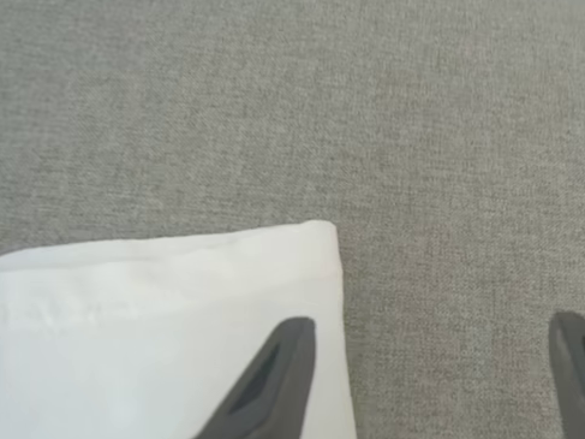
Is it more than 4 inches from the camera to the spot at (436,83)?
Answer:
Yes
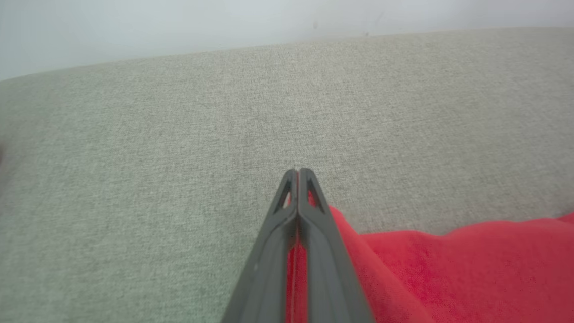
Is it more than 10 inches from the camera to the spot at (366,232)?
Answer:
No
